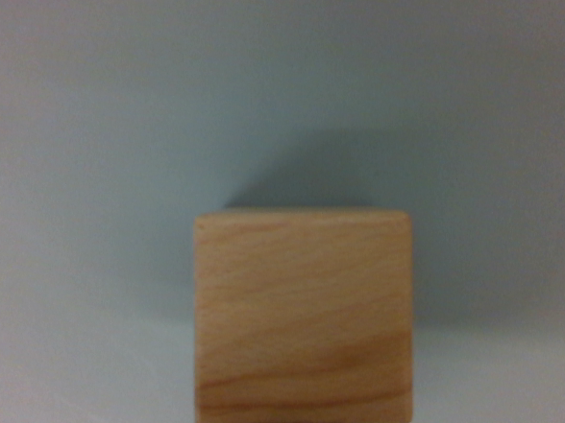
The spot at (334, 367) is how far from the camera? Give it in inches. I'd say 4.5 inches.
The spot at (343, 100) is how far from the camera? Give it in inches. I'd say 6.2 inches.
The spot at (309, 379) is how far from the camera? Give it in inches. I'd say 4.5 inches.
The spot at (167, 143) is how far from the camera? Give it in inches. I'd say 6.2 inches.
